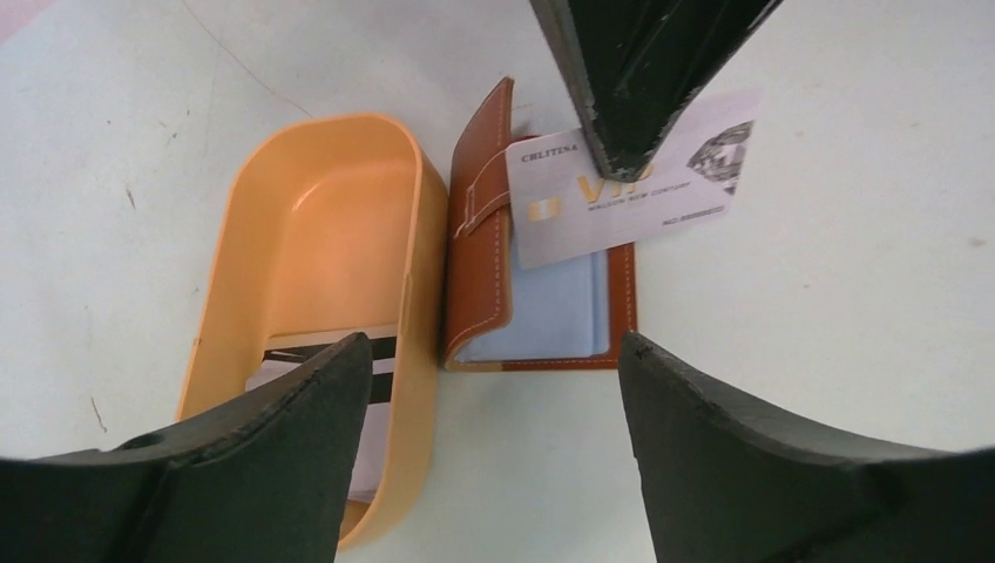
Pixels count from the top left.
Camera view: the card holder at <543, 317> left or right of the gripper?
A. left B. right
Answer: B
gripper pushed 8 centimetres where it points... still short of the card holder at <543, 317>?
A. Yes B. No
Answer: B
